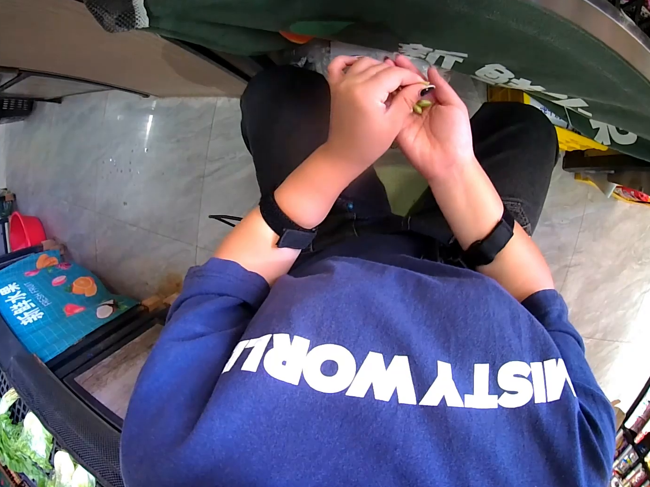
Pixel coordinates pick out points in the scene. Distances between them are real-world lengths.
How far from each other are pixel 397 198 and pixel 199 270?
0.388m

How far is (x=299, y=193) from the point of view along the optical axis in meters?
0.271

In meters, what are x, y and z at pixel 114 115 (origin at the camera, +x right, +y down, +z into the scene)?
(-1.121, -0.682, 1.127)

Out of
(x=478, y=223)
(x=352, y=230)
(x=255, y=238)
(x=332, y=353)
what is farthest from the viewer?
(x=352, y=230)

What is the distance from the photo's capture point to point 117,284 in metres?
1.281

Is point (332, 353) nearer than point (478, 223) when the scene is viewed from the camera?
Yes

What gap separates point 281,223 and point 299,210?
0.023m

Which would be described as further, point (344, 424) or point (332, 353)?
point (332, 353)

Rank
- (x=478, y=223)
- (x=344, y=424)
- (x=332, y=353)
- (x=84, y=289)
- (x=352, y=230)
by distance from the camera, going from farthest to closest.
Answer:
1. (x=84, y=289)
2. (x=352, y=230)
3. (x=478, y=223)
4. (x=332, y=353)
5. (x=344, y=424)

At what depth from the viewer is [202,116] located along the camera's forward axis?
1038mm

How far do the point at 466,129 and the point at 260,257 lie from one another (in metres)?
0.236

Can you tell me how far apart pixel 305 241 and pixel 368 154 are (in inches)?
4.31

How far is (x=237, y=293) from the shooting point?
257 mm

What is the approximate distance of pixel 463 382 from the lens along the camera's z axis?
6.10 inches

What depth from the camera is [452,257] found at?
0.278 metres

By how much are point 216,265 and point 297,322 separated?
121mm

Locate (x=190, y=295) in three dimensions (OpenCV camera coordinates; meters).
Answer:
(-0.129, 0.051, 0.253)

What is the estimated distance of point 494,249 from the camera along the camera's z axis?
245 mm

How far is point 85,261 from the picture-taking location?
4.507 ft

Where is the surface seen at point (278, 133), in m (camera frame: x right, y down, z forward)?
(-0.070, -0.167, 0.408)

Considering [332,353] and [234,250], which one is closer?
[332,353]

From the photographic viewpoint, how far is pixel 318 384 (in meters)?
0.163

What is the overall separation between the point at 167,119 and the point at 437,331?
1.324m
